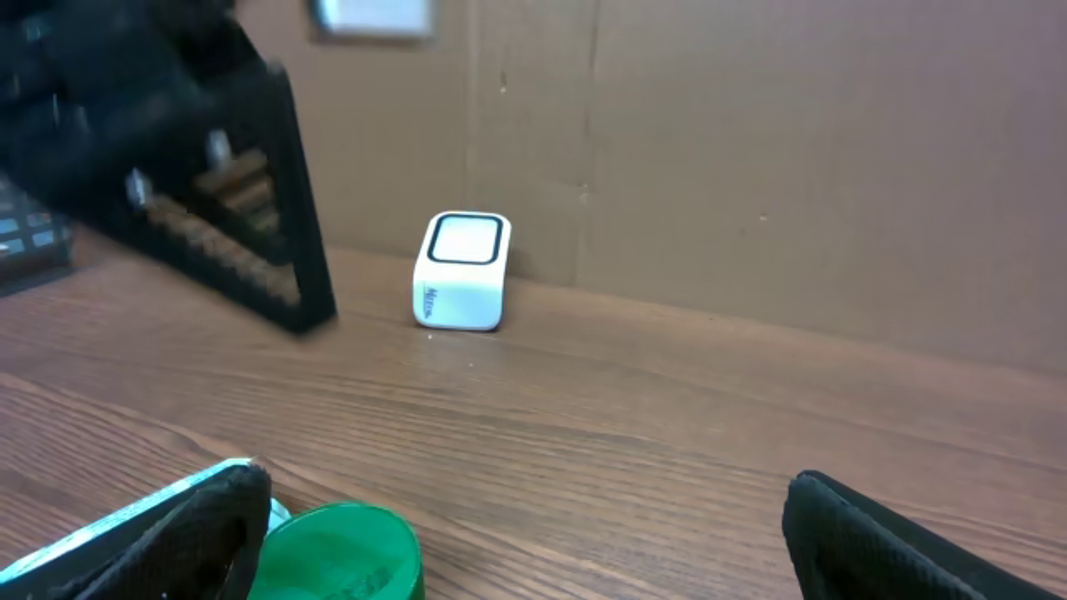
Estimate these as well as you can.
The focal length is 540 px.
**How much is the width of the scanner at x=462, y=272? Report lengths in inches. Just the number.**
3.6

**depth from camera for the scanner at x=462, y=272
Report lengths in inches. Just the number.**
20.8

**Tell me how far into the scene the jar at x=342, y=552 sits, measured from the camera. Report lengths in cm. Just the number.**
20.5

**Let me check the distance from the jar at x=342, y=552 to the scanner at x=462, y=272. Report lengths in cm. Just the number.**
34.5

